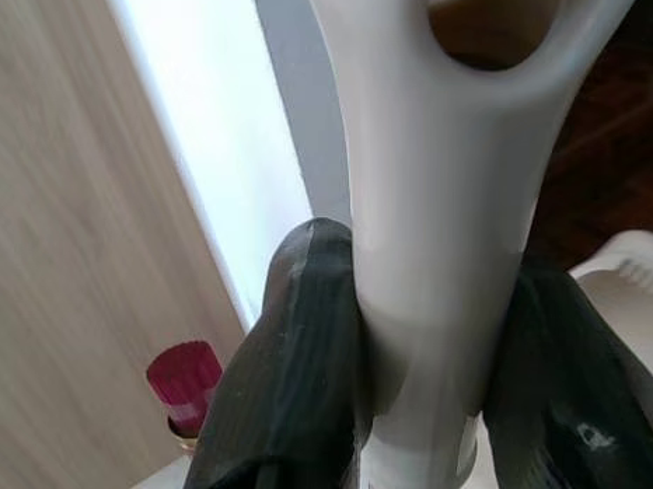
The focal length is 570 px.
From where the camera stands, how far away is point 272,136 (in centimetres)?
38.1

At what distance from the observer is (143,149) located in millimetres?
780

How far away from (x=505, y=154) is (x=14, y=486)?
105.0 centimetres

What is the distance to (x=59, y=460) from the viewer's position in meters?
0.931

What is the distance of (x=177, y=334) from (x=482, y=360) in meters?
0.901

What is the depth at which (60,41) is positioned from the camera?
2.233 ft

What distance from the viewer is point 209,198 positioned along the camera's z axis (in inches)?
28.25

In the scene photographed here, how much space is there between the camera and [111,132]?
29.59 inches

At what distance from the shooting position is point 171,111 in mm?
673

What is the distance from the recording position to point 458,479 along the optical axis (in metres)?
0.105

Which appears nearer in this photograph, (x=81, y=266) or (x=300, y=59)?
(x=300, y=59)

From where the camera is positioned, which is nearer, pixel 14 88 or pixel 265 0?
pixel 265 0

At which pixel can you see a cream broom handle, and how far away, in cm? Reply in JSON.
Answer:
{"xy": [457, 178], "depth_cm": 5.8}

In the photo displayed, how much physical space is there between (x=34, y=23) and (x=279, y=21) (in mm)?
478

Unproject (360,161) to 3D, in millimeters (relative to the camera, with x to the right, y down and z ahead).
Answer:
(4, -9, 63)

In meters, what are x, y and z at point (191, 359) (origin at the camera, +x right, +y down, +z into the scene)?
(-0.180, 0.152, 0.790)

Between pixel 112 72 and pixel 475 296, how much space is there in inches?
29.29

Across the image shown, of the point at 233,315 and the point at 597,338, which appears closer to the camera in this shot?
the point at 597,338
